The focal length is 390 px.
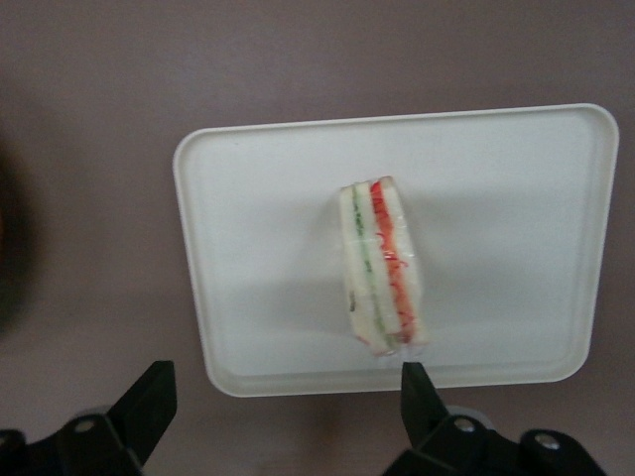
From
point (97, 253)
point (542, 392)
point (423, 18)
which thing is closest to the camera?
point (423, 18)

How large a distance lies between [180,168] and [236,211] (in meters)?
0.062

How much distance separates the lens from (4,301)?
381 millimetres

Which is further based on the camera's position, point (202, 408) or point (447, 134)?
point (202, 408)

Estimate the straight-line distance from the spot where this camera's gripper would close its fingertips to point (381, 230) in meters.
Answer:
0.167

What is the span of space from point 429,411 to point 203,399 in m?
0.355

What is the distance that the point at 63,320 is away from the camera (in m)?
0.387

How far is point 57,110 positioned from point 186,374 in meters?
0.276

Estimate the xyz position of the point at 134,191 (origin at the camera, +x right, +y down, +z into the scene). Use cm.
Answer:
(-17.0, -4.7, 35.0)

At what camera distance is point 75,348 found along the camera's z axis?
0.395 metres

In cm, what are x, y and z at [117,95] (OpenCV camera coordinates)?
(-17.4, -12.7, 32.8)

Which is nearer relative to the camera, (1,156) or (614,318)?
(1,156)

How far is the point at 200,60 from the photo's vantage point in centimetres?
32.0

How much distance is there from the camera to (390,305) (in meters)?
0.292

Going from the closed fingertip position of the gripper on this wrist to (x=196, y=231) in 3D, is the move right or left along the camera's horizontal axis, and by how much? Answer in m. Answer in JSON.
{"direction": "left", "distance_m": 0.103}

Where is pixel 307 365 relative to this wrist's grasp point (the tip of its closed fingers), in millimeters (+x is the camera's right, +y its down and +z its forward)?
(-1, 73, 232)

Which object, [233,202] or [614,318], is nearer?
[233,202]

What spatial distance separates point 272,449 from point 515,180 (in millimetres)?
374

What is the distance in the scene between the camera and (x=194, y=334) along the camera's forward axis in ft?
1.275

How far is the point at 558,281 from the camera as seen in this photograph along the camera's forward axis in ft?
1.200

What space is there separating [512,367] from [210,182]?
34.9cm

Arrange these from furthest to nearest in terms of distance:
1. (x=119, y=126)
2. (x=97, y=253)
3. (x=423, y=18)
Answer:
(x=97, y=253), (x=119, y=126), (x=423, y=18)

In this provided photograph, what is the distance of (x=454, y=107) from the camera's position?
326mm

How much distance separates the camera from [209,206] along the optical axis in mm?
352

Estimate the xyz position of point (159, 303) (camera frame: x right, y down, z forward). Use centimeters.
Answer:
(-16.0, 6.0, 38.0)

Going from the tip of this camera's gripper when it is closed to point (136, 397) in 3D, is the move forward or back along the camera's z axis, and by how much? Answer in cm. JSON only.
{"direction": "back", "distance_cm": 4.5}

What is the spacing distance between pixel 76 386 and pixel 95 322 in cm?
8.2
